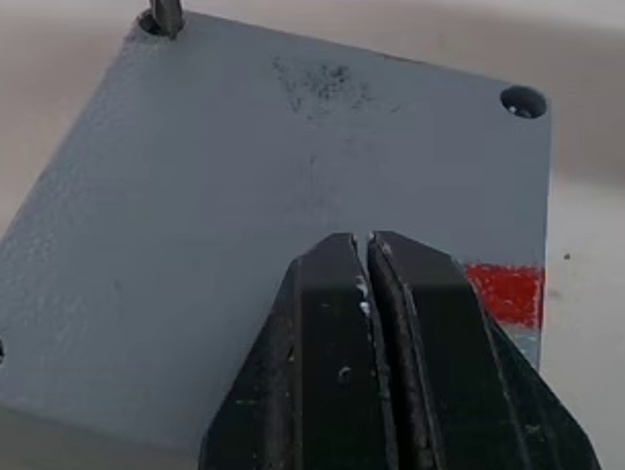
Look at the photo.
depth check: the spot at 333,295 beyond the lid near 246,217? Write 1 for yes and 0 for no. 0
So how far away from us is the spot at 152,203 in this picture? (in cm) 11.1 cm.
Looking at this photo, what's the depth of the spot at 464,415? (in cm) 6.5 cm.
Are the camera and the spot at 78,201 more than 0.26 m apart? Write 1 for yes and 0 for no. 0
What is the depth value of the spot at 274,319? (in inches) 3.3 in.
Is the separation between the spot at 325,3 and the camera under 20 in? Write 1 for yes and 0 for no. 1
